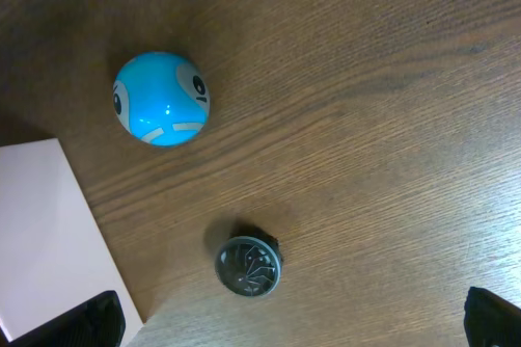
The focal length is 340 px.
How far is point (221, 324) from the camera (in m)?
0.306
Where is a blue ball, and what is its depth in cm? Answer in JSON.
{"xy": [161, 100], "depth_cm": 20.1}
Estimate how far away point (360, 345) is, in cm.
28.7
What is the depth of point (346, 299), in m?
0.278
